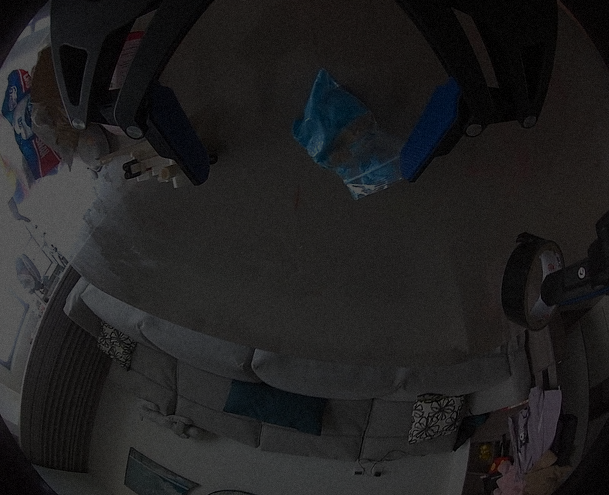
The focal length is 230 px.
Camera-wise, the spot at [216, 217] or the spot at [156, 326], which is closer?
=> spot at [216, 217]
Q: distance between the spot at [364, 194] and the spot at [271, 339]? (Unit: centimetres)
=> 38.8
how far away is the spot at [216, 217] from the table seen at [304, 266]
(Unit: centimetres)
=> 10.2
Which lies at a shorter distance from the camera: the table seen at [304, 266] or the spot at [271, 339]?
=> table seen at [304, 266]
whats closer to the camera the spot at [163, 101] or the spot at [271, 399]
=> spot at [163, 101]
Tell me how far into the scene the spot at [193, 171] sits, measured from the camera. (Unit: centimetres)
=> 9.5
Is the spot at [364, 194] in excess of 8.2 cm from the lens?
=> Yes.
